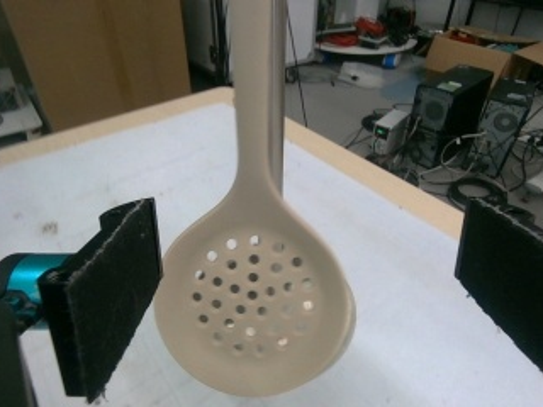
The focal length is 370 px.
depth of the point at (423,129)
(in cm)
about 158.1 cm
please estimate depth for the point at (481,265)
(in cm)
about 8.9 cm
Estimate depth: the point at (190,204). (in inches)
about 17.1 in
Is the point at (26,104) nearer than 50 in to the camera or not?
no
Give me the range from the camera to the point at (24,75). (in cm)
about 214.8 cm
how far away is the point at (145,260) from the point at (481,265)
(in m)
about 0.082 m
